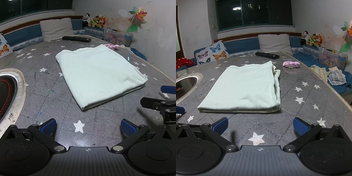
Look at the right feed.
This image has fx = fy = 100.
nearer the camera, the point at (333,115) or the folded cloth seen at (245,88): the point at (333,115)
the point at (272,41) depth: 6 ft
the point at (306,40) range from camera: 6 ft
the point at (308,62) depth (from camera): 5 ft
